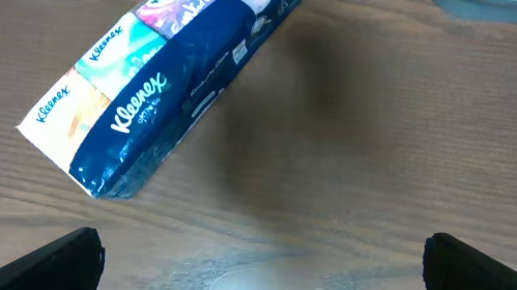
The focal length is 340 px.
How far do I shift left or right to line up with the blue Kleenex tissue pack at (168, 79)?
Just about 59 millimeters left.

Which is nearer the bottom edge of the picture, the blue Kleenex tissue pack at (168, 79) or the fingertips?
The fingertips are closer to the bottom edge than the blue Kleenex tissue pack at (168, 79).

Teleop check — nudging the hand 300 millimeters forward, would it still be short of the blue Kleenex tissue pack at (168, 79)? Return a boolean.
false

